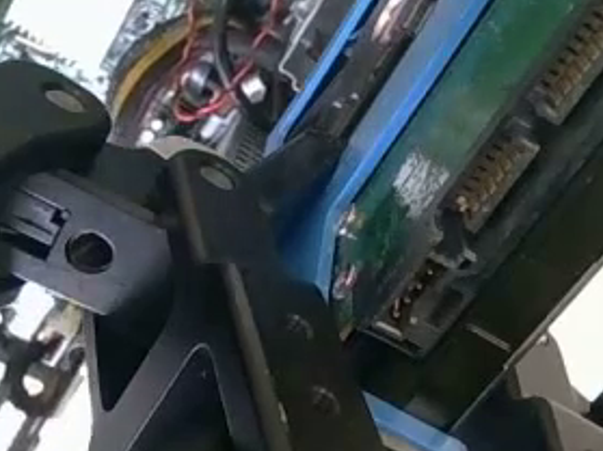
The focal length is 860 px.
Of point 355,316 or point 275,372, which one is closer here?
point 275,372

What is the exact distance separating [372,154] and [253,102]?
0.694 ft

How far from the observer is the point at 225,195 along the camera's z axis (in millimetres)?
114

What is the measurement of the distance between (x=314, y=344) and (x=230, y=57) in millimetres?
261

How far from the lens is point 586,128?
101 mm

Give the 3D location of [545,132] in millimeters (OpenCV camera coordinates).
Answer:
(30, -11, 104)

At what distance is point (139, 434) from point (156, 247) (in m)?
0.02

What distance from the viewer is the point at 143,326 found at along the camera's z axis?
4.51 inches

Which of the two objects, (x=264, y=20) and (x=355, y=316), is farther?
(x=264, y=20)

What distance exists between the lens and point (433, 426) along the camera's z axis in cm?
11.7

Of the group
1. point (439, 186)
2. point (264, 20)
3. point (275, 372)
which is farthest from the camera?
point (264, 20)

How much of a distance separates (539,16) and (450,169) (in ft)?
0.07

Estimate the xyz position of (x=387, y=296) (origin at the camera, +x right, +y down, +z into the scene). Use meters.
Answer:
(0.011, 0.009, 0.113)

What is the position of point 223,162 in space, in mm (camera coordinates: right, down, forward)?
(-11, -9, 123)

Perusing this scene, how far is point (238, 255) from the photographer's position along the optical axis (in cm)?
10.0

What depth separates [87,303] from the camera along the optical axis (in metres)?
0.12

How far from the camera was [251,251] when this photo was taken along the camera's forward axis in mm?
102

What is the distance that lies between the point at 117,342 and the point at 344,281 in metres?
0.03

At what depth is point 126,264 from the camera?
11.1 centimetres

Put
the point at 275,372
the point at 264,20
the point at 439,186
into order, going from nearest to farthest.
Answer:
the point at 275,372 < the point at 439,186 < the point at 264,20

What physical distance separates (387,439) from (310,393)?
20 millimetres

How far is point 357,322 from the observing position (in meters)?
0.12

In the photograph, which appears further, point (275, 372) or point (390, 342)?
point (390, 342)
